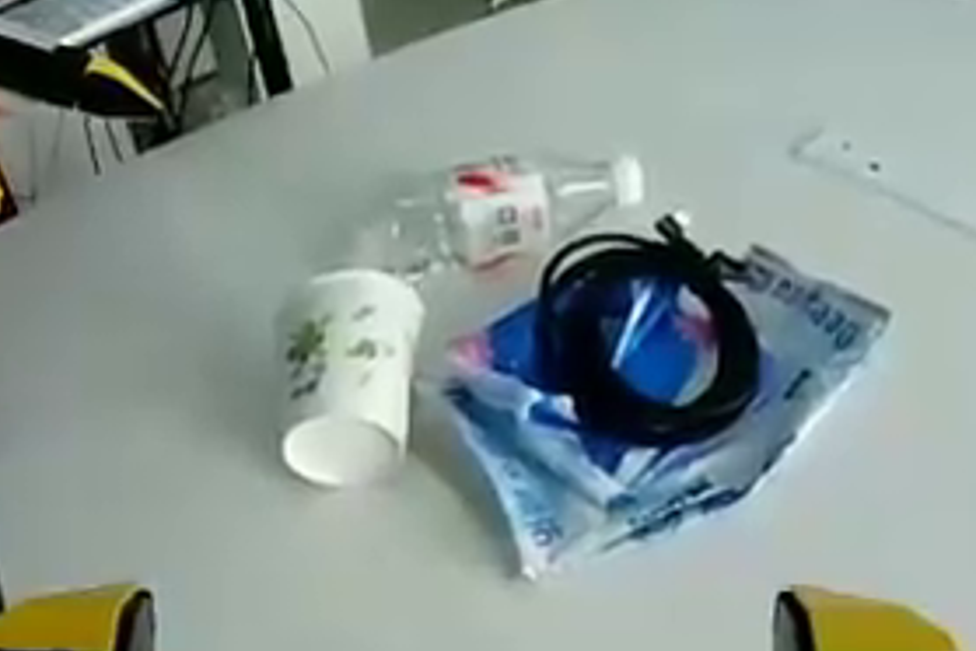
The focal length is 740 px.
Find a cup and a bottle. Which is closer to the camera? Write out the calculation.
Cup: pixel (351, 323), depth ≈ 32.2 cm
Bottle: pixel (491, 211), depth ≈ 41.2 cm
Compare the depths: 32.2 < 41.2
Closer to the camera: cup
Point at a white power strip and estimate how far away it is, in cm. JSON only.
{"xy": [942, 194], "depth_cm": 43.6}
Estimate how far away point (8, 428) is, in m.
0.38
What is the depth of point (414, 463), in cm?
32.7
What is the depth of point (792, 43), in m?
0.68
